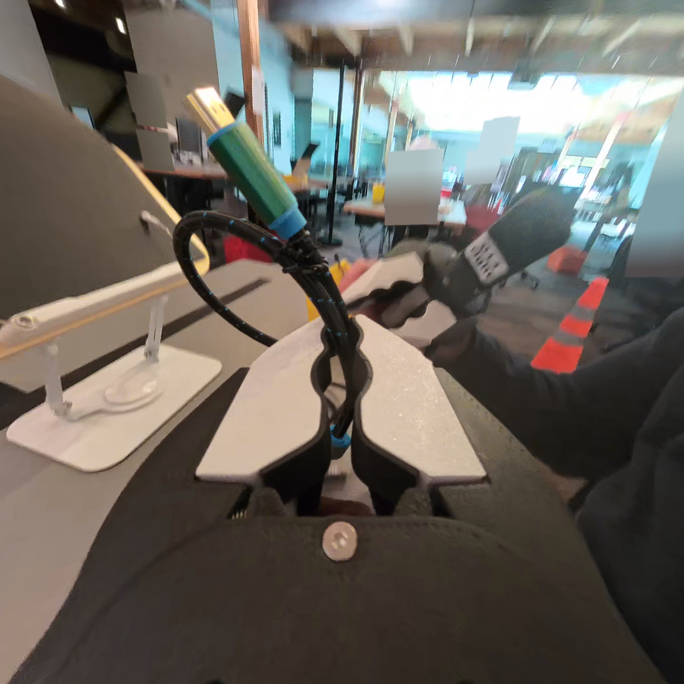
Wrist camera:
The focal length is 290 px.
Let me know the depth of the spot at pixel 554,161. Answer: 4431mm.
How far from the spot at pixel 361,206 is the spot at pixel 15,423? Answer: 1826mm.
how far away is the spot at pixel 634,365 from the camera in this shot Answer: 338mm.
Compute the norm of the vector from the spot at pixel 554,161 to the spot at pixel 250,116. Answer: 4568mm.
